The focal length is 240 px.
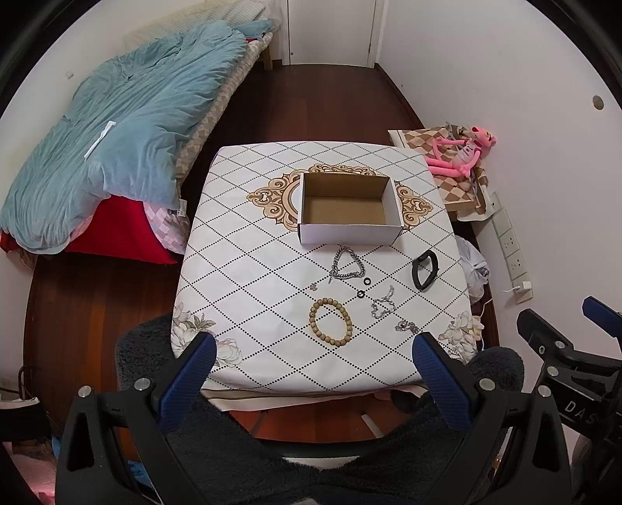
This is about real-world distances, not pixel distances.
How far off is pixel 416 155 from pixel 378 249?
34.0cm

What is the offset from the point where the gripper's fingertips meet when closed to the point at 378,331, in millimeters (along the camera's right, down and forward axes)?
(112, 80, 252)

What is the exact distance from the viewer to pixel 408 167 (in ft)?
1.785

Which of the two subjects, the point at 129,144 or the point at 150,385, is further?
the point at 129,144

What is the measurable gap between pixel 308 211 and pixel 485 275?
0.717 meters

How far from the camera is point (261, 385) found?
0.343m

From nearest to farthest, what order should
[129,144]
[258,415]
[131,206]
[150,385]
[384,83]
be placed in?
[150,385] < [129,144] < [131,206] < [258,415] < [384,83]

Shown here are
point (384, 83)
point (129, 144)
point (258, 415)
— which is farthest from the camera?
point (384, 83)

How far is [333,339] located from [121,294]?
103.7cm

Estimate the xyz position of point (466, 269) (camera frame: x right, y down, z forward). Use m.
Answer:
(0.543, 0.021, 0.716)

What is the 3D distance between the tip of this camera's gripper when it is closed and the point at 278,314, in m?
0.273

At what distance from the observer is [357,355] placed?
0.366 meters

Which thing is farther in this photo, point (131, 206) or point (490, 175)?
point (490, 175)

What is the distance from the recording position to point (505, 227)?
67.8 cm

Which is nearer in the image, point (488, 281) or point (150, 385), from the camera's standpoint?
point (150, 385)

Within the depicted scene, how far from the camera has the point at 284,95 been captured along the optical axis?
1.473 metres

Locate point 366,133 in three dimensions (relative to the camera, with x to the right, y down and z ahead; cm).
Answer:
(33.2, -80.3, 128.0)

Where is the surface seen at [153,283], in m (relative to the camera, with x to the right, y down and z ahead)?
(-0.698, 0.085, 0.875)

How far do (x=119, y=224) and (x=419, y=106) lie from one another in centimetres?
172.3

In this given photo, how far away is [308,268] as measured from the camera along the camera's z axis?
428mm

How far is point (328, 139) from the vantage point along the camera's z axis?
123.9 centimetres

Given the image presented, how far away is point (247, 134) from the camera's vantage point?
1253 mm

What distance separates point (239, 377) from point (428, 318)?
34.3 centimetres

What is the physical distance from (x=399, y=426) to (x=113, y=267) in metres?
1.306

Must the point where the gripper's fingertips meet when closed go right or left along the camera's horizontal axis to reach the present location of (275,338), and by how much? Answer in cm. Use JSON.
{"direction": "left", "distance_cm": 6.0}

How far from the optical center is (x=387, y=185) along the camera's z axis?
17.58 inches

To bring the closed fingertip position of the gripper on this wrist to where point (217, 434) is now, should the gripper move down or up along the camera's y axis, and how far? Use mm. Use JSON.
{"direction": "down", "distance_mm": 222}
